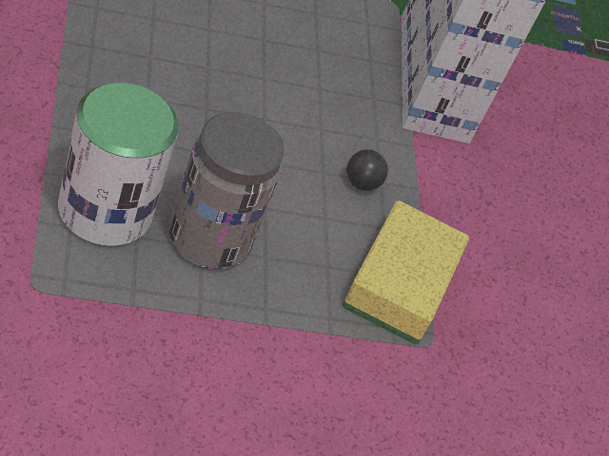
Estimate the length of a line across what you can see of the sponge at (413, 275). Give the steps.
Physical span ≈ 6.7 cm
Opposite edges: (368, 253), (444, 291)
Apparent span = √((444 − 368)² + (291 − 253)²) = 85 px
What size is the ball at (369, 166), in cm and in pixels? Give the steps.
Physical span ≈ 3.4 cm
Opposite edges: (352, 184), (381, 155)
Apparent span = √((381 − 352)² + (184 − 155)²) = 41 px
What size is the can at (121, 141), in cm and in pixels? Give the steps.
Physical span ≈ 12.5 cm
Opposite edges: (96, 243), (136, 84)
Apparent span = √((136 − 96)² + (243 − 84)²) = 164 px
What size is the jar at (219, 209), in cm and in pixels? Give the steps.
Physical span ≈ 12.4 cm
Opposite edges: (201, 265), (251, 115)
Apparent span = √((251 − 201)² + (265 − 115)²) = 158 px
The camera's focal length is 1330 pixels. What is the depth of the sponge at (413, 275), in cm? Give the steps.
Depth = focal length × physical span / apparent span = 1330 × 6.7 / 85 = 104.8 cm
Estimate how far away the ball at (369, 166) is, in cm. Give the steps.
Depth = focal length × physical span / apparent span = 1330 × 3.4 / 41 = 110.3 cm
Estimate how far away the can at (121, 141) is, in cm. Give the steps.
Depth = focal length × physical span / apparent span = 1330 × 12.5 / 164 = 101.4 cm
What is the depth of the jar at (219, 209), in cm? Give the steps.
Depth = focal length × physical span / apparent span = 1330 × 12.4 / 158 = 104.4 cm
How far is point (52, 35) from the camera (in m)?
1.149
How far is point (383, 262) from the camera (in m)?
1.036
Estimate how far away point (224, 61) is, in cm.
118.6
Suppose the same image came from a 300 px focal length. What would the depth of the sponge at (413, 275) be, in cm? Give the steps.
Depth = focal length × physical span / apparent span = 300 × 6.7 / 85 = 23.6 cm
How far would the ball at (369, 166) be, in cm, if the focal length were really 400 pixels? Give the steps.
Depth = focal length × physical span / apparent span = 400 × 3.4 / 41 = 33.2 cm
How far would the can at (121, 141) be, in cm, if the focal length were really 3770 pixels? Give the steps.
Depth = focal length × physical span / apparent span = 3770 × 12.5 / 164 = 287.3 cm
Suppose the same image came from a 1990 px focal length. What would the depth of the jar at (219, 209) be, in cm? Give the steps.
Depth = focal length × physical span / apparent span = 1990 × 12.4 / 158 = 156.2 cm
